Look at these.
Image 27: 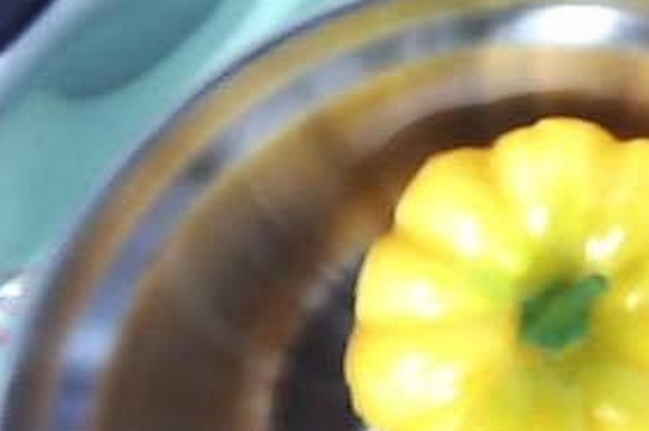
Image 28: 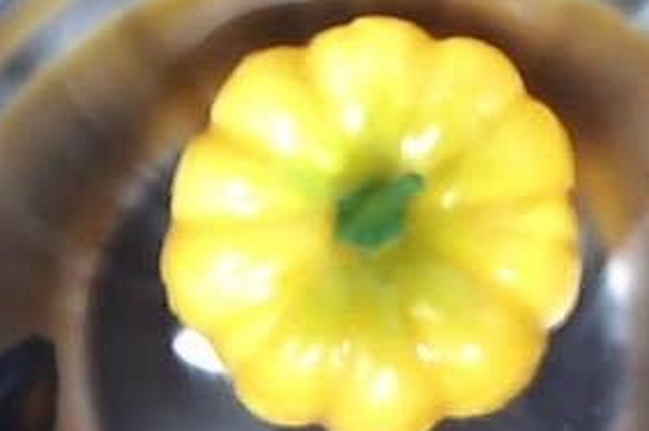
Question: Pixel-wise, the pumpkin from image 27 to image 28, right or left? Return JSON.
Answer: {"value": "left"}

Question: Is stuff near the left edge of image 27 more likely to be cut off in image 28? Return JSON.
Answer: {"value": "yes"}

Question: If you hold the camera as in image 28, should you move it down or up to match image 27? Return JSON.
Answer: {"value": "up"}

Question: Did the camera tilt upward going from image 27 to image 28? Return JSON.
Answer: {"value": "no"}

